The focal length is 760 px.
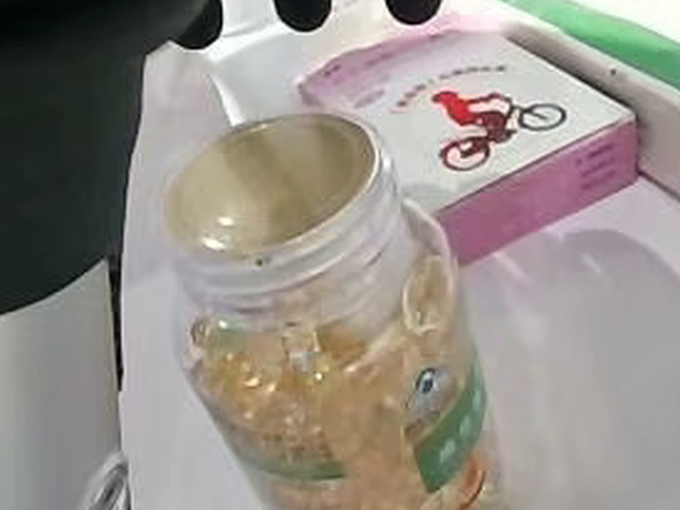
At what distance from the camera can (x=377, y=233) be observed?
0.378ft

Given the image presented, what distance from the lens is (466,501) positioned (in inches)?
5.79

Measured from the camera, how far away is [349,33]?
1.004 ft

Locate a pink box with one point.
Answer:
[485,142]

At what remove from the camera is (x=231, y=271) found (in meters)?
0.113

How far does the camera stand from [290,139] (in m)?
0.133
